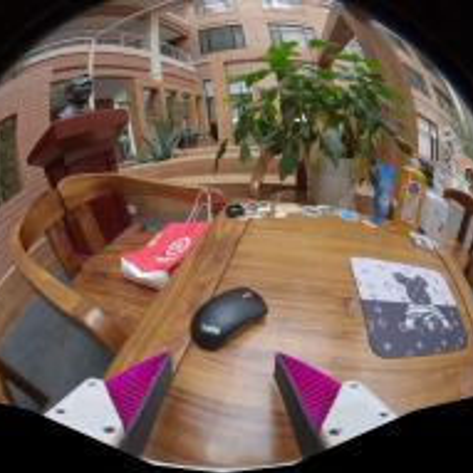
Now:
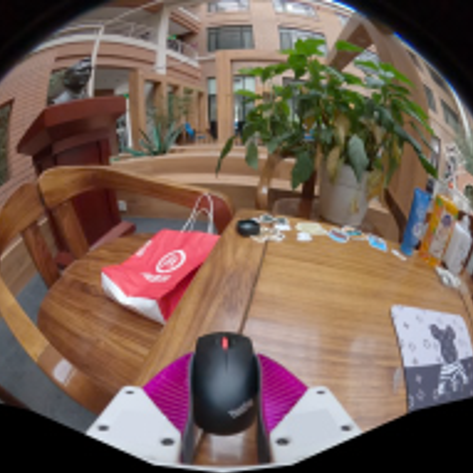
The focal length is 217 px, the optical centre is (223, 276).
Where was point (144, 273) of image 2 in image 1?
[157, 257]
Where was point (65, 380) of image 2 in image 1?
[95, 323]
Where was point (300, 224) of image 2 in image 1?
[280, 206]
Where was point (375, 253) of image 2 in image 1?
[345, 223]
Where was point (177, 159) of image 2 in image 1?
[179, 163]
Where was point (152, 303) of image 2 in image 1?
[163, 273]
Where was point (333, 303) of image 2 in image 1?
[296, 255]
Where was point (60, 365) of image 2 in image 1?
[92, 312]
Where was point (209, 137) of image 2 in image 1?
[211, 139]
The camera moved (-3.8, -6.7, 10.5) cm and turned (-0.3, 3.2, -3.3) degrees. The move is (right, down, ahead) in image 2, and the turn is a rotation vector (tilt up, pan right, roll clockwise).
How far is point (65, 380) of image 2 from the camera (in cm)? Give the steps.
Match in image 1: (95, 323)
Lens distortion: too large to triangulate
Depth ~ 19.2 cm
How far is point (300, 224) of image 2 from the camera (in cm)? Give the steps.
Match in image 1: (280, 206)
Lens distortion: too large to triangulate
Depth ~ 44.1 cm
